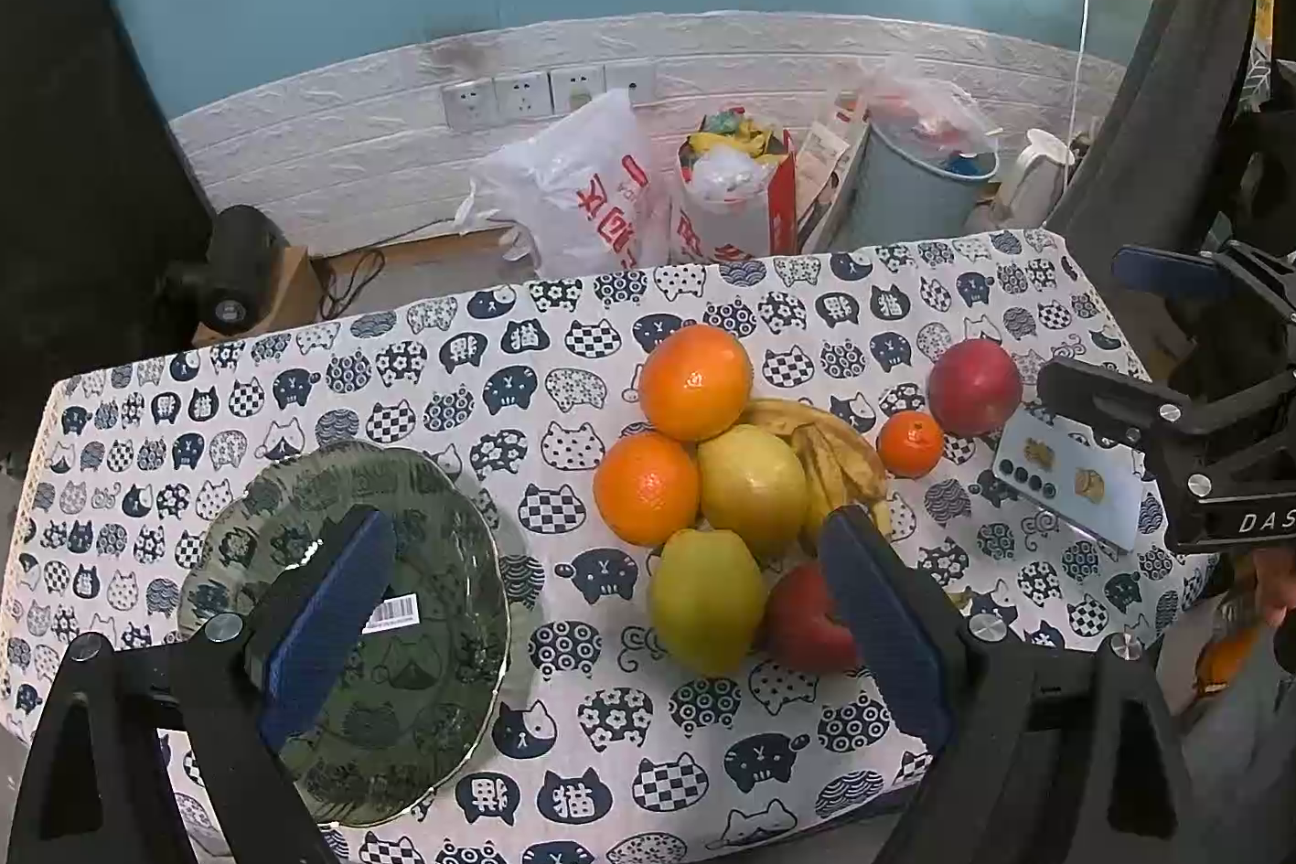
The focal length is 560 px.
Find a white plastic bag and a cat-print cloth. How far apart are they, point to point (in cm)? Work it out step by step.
White plastic bag: pixel (584, 199), depth ≈ 78.0 cm
Cat-print cloth: pixel (609, 757), depth ≈ 24.2 cm
Difference across the image ≈ 43.3 cm
Depth difference = 78.0 - 24.2 = 53.8 cm
Distance = √(difference across the image² + depth difference²) = √(43.3² + 53.8²) = 69.1 cm
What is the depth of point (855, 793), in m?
0.211
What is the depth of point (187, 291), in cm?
73.2
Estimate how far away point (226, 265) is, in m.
0.761
